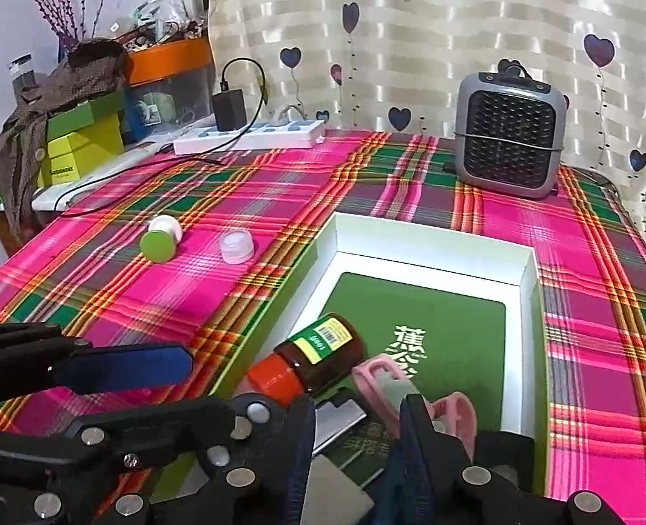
Of the spot at pixel x=251, y=509 and the spot at pixel x=227, y=174, which is a longer way from the camera?
=> the spot at pixel x=227, y=174
Of the spot at pixel x=532, y=31 and the spot at pixel x=345, y=87, which is a longer way from the camera?
=> the spot at pixel x=345, y=87
Of the spot at pixel x=303, y=347 and the spot at pixel x=358, y=117, which is a longer way from the camera?
=> the spot at pixel x=358, y=117
does the spot at pixel x=622, y=356 exceed 73 mm in distance from the camera
(yes/no)
=> yes
Between the spot at pixel x=303, y=347 and the spot at pixel x=227, y=174, how far is it?
=> 354 mm
dist the spot at pixel x=622, y=356 to the spot at pixel x=532, y=31?
=> 582 mm
